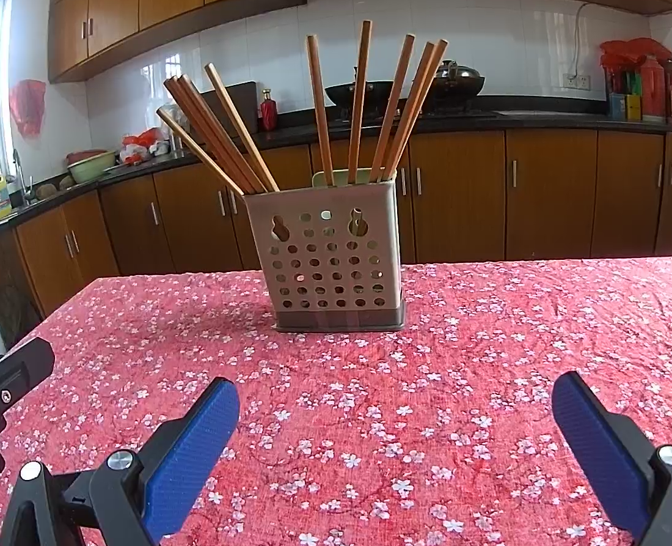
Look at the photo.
So how far away from us is the spot at (135,400) in this picture (m)? Tell me briefly.

0.3 m.

In this picture, how far from the camera is the spot at (647,230) (m)? Tell me briefly.

Somewhere near 1.3 m.

If you stretched a string from the spot at (220,109) straight to the spot at (169,238), how long would it be (m)? Tell me briefly.

Somewhere around 0.8 m.

So how far away from us is the spot at (465,201) in this picture (m)? Tell me briefly.

1.4 m from the camera.

The spot at (220,109): more than 1.3 m from the lens or not? (Y/N)

Y

How far back from the lens is the spot at (169,238) (m)? Answer in a sentence.

Its depth is about 1.7 m.

What's the camera's distance to the spot at (294,70) (m)? Tell me briefly.

Maybe 1.8 m.

Under 0.04 m from the camera, the spot at (648,462)? (Y/N)

N

